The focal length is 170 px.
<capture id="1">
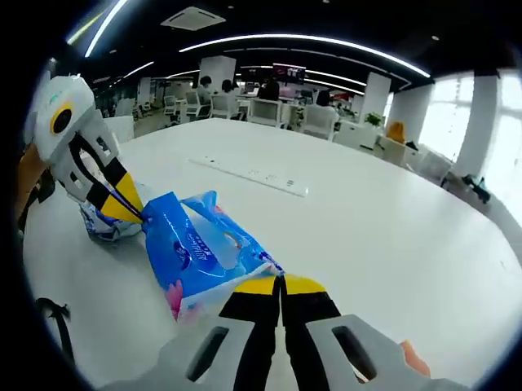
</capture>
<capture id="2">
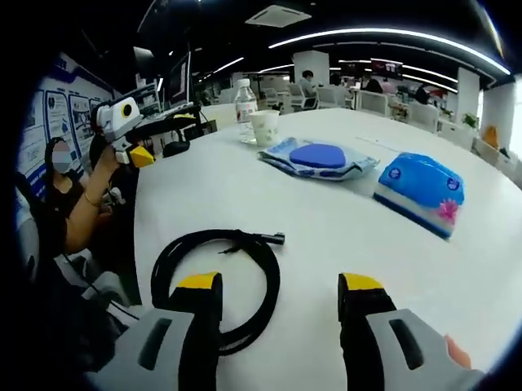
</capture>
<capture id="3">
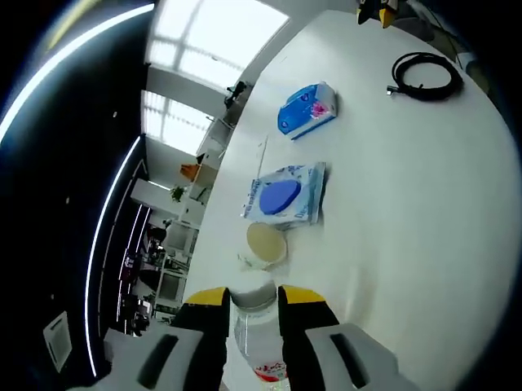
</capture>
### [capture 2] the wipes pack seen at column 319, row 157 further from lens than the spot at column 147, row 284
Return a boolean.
True

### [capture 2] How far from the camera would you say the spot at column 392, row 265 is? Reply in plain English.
It's about 5.3 inches away.

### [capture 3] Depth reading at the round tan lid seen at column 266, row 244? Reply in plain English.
I'd estimate 10.5 inches.

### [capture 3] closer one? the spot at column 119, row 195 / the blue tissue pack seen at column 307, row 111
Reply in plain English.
Should be the blue tissue pack seen at column 307, row 111.

